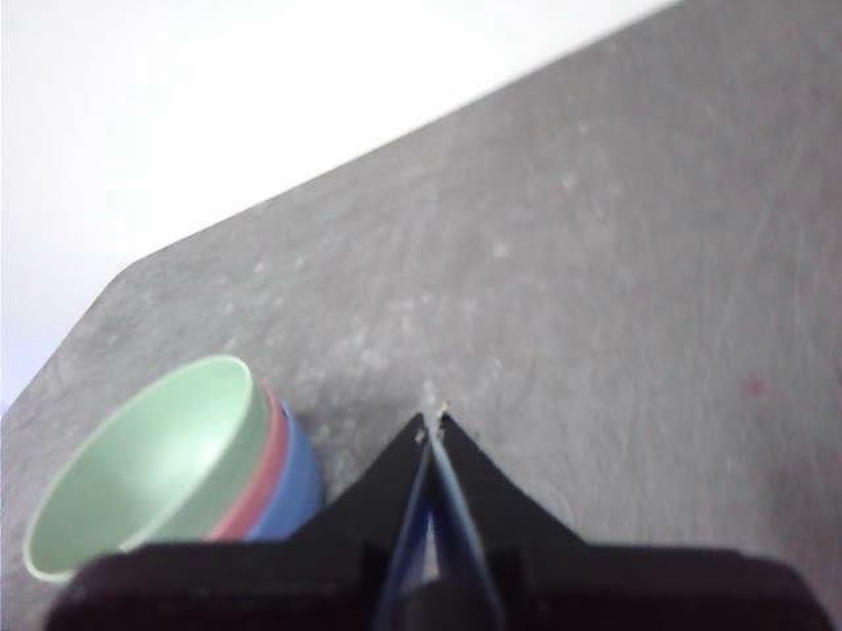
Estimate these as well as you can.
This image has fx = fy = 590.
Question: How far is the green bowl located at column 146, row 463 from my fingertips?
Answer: 34.9 cm.

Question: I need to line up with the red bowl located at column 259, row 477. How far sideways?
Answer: Left 9.1 cm.

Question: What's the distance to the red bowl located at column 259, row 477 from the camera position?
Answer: 31.8 cm.

